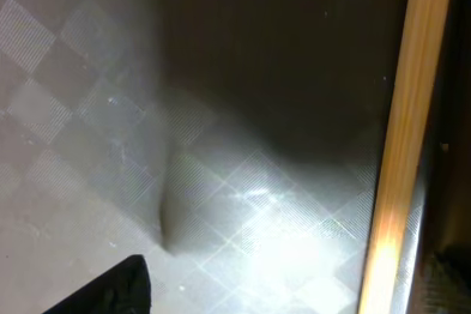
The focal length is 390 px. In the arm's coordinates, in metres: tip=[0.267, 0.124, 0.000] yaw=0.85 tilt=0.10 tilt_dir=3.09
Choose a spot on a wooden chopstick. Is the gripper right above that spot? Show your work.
Wooden chopstick: pixel (406, 136)
Spot straight below the gripper: (279, 257)
Offset right in the image ≈ 0.029 m
Offset up in the image ≈ 0.036 m
Image right, in the arm's axes = (cos(yaw), sin(yaw)) = (cos(0.85), sin(0.85)) = (0.660, 0.751)
Image up, in the arm's axes = (-sin(yaw), cos(yaw)) = (-0.751, 0.660)
Move = offset right × image right + offset up × image up = 0.029 × (0.660, 0.751) + 0.036 × (-0.751, 0.660) = (-0.008, 0.046) m
New position = tip + move = (0.267, 0.124) + (-0.008, 0.046) = (0.259, 0.170) m
Distance to move = √((-0.008)² + 0.046²) = 0.047 m
Lined up (within 0.02 m)? 0.047 ≥ 0.02, so no
